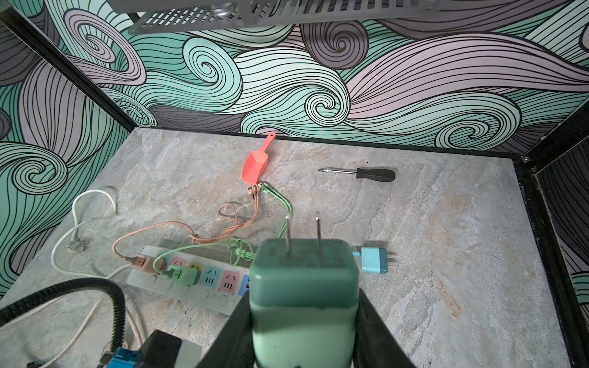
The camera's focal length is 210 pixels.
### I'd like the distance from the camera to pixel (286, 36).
40.5 cm

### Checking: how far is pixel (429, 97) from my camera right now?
43.3 cm

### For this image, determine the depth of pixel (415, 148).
53.1 cm

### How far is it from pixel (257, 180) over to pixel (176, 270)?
24.2 cm

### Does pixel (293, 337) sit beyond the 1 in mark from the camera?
yes

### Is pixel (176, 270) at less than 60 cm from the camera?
yes

